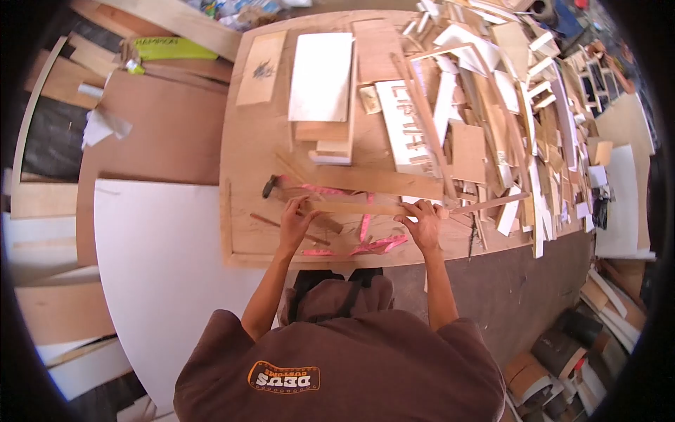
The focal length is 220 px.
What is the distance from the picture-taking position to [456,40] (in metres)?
0.58

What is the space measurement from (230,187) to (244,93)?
0.41 m

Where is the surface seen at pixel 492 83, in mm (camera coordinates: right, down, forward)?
(592, -453, 557)

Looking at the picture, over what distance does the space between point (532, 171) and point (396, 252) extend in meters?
0.67

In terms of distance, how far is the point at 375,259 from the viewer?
686 mm

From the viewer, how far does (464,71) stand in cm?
65.7

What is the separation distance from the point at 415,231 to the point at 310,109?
51.8cm

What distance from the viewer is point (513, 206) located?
59.2 cm

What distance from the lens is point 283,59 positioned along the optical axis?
0.77 m

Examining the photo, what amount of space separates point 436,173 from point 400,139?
167 millimetres

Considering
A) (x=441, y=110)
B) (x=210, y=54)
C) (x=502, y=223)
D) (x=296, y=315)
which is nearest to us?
(x=296, y=315)

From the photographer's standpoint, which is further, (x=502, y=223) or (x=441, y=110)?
(x=441, y=110)

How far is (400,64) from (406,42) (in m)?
0.21

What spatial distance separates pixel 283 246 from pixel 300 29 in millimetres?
975

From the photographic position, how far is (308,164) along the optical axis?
742 mm

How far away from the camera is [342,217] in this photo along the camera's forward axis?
0.72m

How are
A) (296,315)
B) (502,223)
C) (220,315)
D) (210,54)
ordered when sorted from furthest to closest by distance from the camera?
1. (210,54)
2. (502,223)
3. (296,315)
4. (220,315)

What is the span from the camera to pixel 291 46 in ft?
2.52

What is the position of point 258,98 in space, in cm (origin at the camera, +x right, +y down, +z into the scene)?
(-31.1, -43.0, 77.0)

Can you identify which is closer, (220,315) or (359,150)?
(220,315)

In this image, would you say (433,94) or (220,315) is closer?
(220,315)

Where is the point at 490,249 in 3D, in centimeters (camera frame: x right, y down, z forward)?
(59.5, 17.6, 65.6)

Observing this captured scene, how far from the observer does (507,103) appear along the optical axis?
0.53 metres
